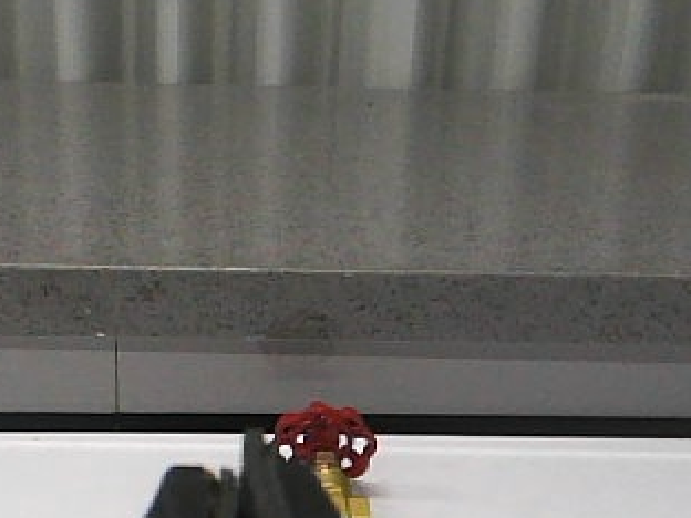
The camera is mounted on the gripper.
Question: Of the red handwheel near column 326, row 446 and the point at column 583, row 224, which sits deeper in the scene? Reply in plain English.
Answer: From the camera's viewpoint, the farther of the red handwheel near column 326, row 446 and the point at column 583, row 224 is the point at column 583, row 224.

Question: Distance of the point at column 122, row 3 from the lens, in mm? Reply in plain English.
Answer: Relative to the camera, the point at column 122, row 3 sits at a depth of 1086 mm.

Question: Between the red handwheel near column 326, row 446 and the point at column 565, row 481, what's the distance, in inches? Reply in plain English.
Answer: A string stretched from the red handwheel near column 326, row 446 to the point at column 565, row 481 would measure 5.1 in.

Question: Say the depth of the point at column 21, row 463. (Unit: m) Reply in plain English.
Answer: The camera is separated from the point at column 21, row 463 by 0.548 m.

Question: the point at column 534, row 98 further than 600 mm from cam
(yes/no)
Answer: yes

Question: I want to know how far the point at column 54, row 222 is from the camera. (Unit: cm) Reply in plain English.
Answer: The camera is separated from the point at column 54, row 222 by 61.9 cm.

